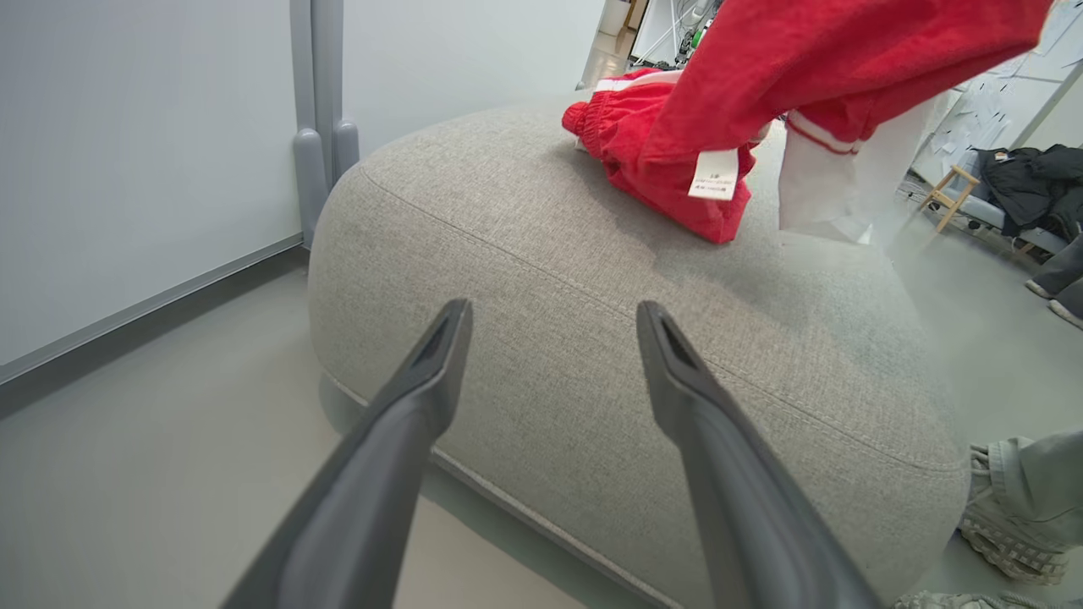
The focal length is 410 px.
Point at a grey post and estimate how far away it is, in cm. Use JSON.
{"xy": [317, 128], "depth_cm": 57.3}
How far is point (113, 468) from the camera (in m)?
0.386
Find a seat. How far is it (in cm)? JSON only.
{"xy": [593, 337], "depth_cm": 27.3}
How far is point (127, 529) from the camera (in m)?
0.352
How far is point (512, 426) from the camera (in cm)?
31.4
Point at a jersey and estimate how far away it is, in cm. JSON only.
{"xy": [830, 58], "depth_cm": 20.7}
